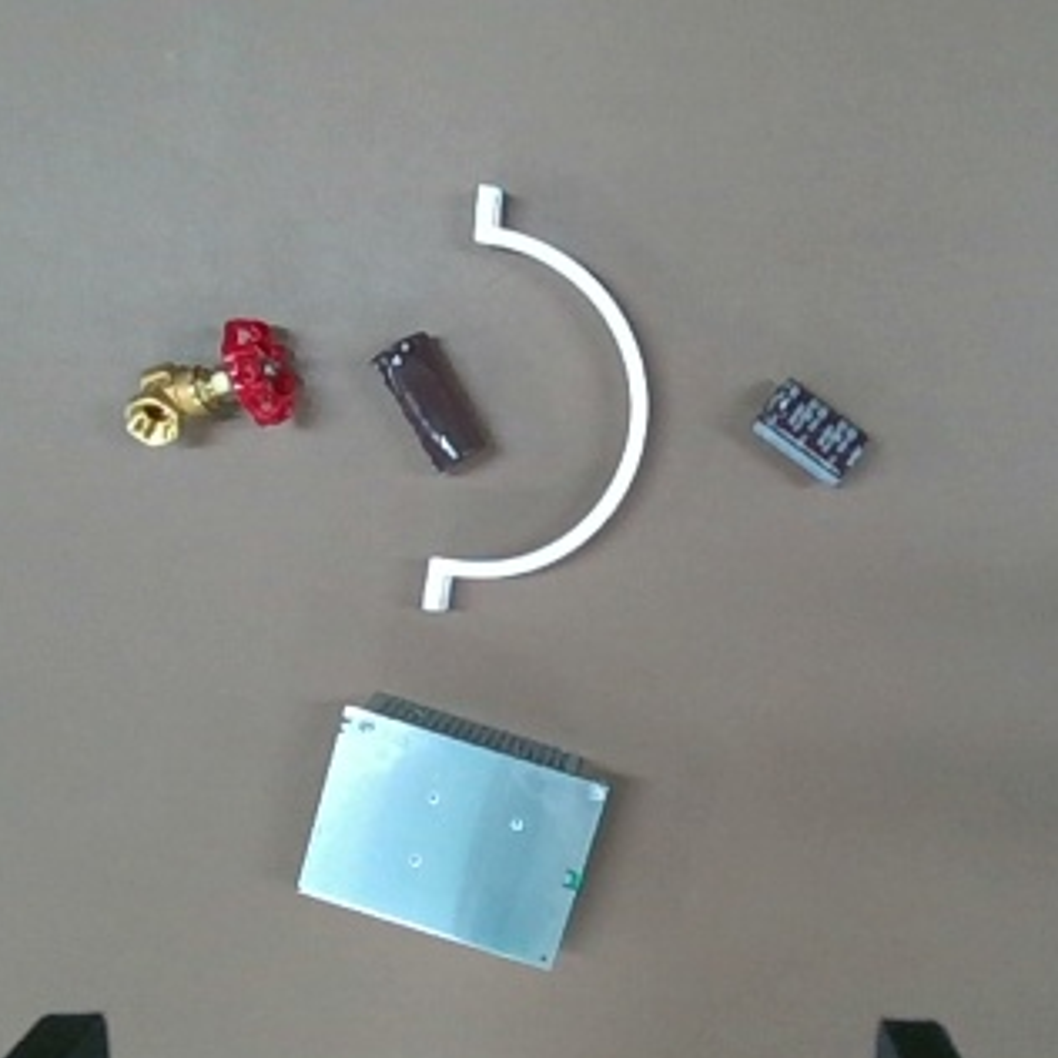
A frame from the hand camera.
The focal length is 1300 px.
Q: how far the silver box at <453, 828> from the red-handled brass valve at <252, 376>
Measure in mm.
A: Approximately 230 mm.
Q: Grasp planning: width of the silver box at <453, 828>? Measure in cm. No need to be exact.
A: I'd estimate 13 cm.
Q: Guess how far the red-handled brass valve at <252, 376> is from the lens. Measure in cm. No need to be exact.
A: The depth is 59 cm.
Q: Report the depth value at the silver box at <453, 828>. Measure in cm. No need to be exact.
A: Roughly 62 cm from the viewpoint.
